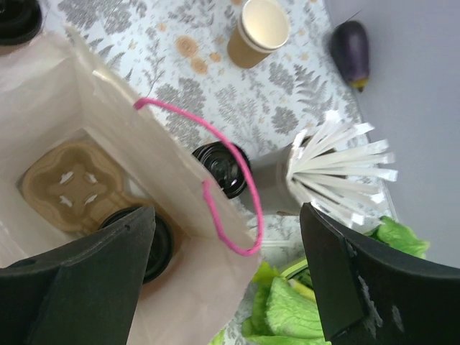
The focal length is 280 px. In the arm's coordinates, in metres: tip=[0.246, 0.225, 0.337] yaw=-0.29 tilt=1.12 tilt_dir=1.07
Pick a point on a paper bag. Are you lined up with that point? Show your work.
Paper bag: at (61, 96)
Where the gripper would land if it went straight down: (206, 215)
Gap right in the image ≈ -0.106 m
Gap up in the image ≈ 0.106 m
Image right, in the arm's axes = (cos(yaw), sin(yaw)) = (cos(-0.29), sin(-0.29)) = (0.958, -0.286)
Image up, in the arm's axes = (-sin(yaw), cos(yaw)) = (0.286, 0.958)
Move = gap right × image right + gap up × image up = -0.106 × (0.958, -0.286) + 0.106 × (0.286, 0.958) = (-0.071, 0.132) m
Goal = tip + move = (0.246, 0.225) + (-0.071, 0.132) = (0.175, 0.357) m
Distance to move = √((-0.071)² + 0.132²) = 0.150 m
Lined up (within 0.02 m)? 0.150 ≥ 0.02, so no
